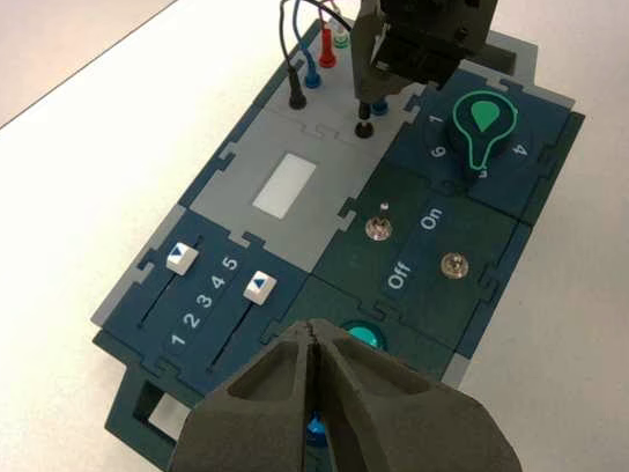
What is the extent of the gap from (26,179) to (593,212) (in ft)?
1.639

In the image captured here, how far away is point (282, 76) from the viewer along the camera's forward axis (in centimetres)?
39.4

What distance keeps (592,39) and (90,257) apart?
0.511 m

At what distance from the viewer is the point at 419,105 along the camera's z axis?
0.376 m

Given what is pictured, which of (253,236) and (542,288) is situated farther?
(542,288)

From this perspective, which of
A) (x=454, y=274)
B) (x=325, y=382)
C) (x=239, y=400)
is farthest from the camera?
(x=454, y=274)

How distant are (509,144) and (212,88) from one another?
28.0cm

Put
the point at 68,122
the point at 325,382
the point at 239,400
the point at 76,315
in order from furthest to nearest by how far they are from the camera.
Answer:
1. the point at 68,122
2. the point at 76,315
3. the point at 325,382
4. the point at 239,400

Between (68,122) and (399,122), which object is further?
(68,122)

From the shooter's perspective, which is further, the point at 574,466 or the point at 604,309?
the point at 604,309

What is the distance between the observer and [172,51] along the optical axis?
510mm

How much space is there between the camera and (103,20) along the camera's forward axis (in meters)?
0.514

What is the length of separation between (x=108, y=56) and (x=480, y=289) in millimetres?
433

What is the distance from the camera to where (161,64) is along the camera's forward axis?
19.81 inches

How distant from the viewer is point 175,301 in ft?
1.044

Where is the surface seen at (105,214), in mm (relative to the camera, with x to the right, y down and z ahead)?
(-184, -19, 430)

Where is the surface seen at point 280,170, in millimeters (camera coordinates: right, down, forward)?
(-25, -46, 358)

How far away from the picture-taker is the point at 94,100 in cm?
48.6

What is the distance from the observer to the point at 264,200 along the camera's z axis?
34.8 centimetres

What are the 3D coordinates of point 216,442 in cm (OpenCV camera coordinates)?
(-1.5, 3.1, 7.3)

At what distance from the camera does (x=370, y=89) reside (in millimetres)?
322

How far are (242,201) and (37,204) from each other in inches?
8.65

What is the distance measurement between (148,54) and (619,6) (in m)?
0.474
